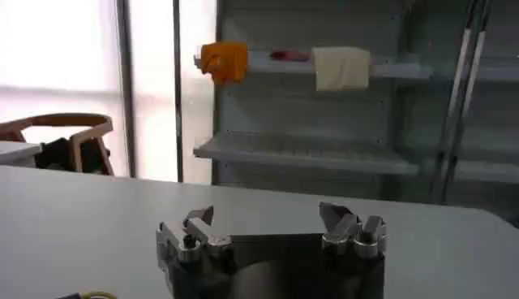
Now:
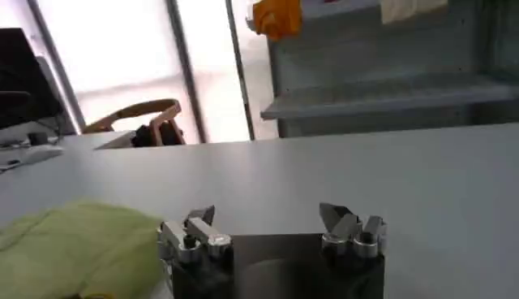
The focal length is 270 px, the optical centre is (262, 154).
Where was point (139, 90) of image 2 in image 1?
[66, 99]
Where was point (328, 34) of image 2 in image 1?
[271, 87]
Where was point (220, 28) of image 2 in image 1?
[171, 57]
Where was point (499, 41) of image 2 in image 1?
[406, 124]
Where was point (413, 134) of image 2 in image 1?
[323, 201]
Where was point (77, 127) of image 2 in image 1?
out of view
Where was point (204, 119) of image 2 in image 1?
[136, 144]
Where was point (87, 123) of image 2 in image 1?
out of view
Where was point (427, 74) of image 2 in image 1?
[352, 140]
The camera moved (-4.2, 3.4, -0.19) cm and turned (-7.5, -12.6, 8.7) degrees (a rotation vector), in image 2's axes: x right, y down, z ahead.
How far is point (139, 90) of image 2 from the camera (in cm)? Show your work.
Same point in image 1: (66, 99)
Lens distortion: small
With the camera's turn undone = (66, 99) rotated by (7.5, 12.6, -8.7) degrees = (134, 94)
Disparity in x = 134 - 139 = -5 px, too small to triangulate
Estimated depth ≈ 208.7 cm
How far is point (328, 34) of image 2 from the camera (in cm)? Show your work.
Same point in image 1: (271, 87)
Lens distortion: small
With the camera's turn undone = (271, 87) rotated by (7.5, 12.6, -8.7) degrees = (319, 40)
Disparity in x = 319 - 328 = -9 px, too small to triangulate
Estimated depth ≈ 129.7 cm
